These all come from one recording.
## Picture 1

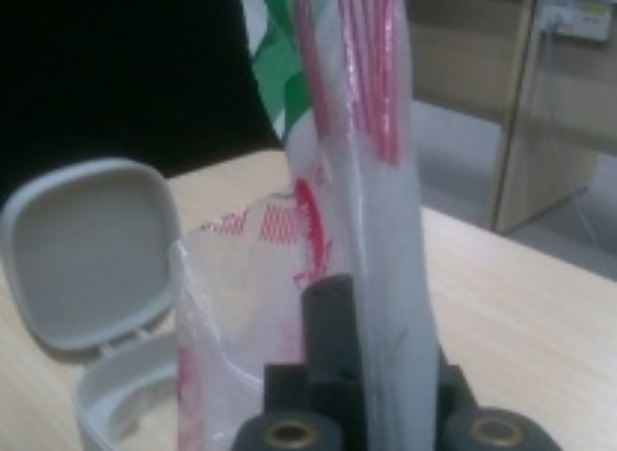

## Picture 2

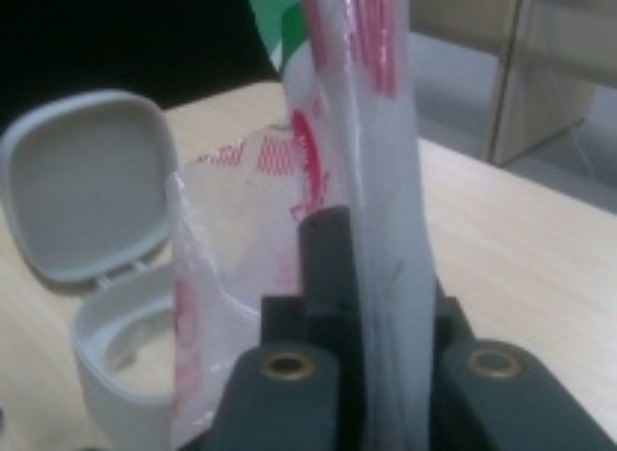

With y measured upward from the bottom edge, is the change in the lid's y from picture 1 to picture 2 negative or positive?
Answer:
positive
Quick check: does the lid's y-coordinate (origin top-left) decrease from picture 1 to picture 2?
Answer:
yes
